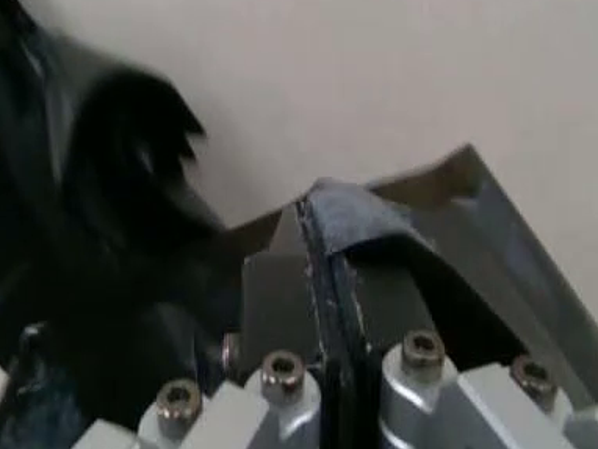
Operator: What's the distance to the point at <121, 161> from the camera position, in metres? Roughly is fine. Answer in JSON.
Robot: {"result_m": 0.34}
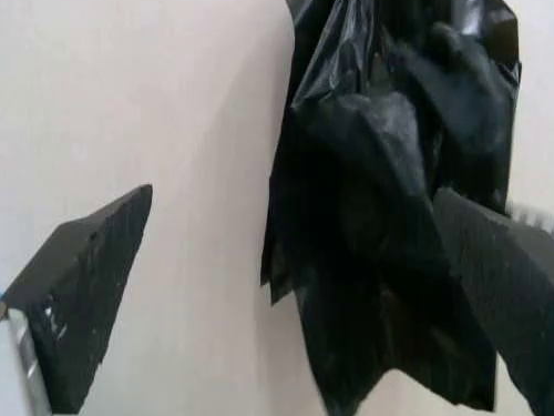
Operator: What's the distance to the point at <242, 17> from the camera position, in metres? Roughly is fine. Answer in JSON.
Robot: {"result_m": 0.43}
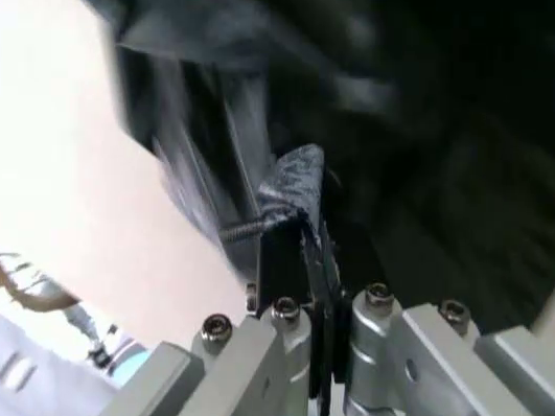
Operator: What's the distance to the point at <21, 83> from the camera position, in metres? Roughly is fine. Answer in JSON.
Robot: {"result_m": 0.40}
